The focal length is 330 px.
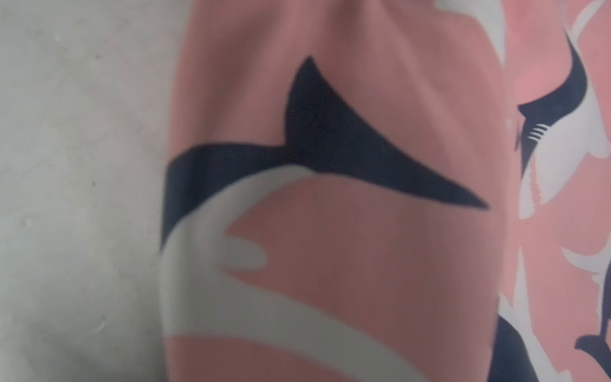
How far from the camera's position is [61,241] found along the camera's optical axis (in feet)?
0.264

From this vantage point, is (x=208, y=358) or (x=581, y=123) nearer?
(x=208, y=358)

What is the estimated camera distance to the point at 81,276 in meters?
0.084

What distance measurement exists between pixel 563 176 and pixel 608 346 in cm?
8.4

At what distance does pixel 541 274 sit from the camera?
16.4 centimetres

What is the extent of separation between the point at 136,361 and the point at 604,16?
26.0cm

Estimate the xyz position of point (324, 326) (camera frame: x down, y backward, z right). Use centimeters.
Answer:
(2.6, -7.3, 0.3)

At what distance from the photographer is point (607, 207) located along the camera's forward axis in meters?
0.194

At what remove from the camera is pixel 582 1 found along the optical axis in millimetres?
176

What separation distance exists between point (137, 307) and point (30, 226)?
3.4cm

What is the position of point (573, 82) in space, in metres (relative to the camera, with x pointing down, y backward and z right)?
(-0.048, -0.165, 0.123)

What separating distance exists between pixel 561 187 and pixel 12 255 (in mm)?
213

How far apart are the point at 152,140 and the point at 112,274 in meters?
0.036

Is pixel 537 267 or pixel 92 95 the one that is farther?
pixel 537 267

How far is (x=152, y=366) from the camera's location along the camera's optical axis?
9.5 centimetres

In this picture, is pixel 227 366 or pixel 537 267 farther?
pixel 537 267

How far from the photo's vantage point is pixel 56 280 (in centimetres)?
8.1

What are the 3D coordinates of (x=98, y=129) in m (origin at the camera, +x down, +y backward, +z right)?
(-0.015, -0.083, -0.056)

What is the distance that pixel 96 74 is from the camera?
8.1cm

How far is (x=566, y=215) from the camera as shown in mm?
174
